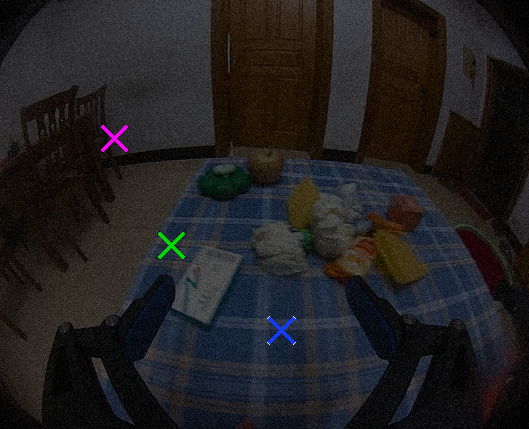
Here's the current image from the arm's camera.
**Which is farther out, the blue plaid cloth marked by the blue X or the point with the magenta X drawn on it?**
point with the magenta X drawn on it

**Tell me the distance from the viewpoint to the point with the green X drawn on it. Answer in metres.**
0.254

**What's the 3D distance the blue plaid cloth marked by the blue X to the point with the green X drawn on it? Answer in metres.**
0.178

